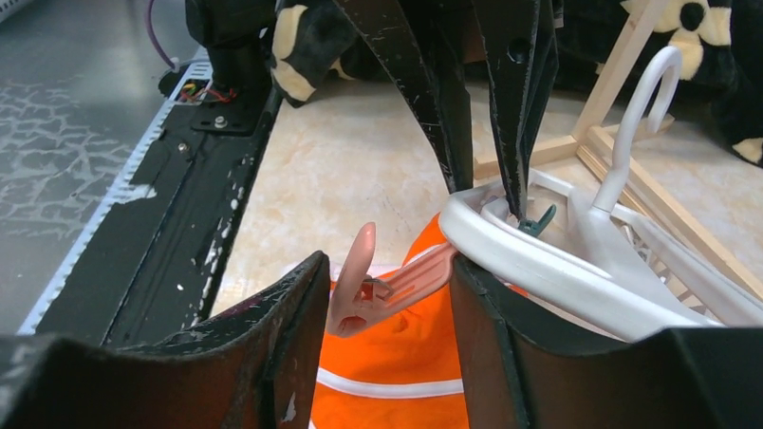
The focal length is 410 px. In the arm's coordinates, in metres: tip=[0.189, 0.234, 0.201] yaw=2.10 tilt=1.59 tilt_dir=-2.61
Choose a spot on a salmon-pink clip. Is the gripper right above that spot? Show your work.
Salmon-pink clip: at (367, 300)
Going straight down, the gripper lands at: (371, 404)
Gap right in the picture ≈ -0.008 m
Gap up in the picture ≈ -0.012 m, after correcting for the viewing angle (in raw pixels, the point is above the landing spot)
Picture right, in the arm's axes = (cos(yaw), sin(yaw)) = (cos(2.10), sin(2.10)) = (-0.505, 0.863)
Picture up, in the arm's axes = (-sin(yaw), cos(yaw)) = (-0.863, -0.505)
Move = gap right × picture right + gap up × picture up = -0.008 × (-0.505, 0.863) + (-0.012) × (-0.863, -0.505) = (0.014, -0.001) m
Goal = tip + move = (0.189, 0.234) + (0.014, -0.001) = (0.203, 0.233) m
Length of the move = √(0.014² + (-0.001)²) = 0.014 m
Lined up (within 0.02 m)? 0.014 < 0.02, so yes
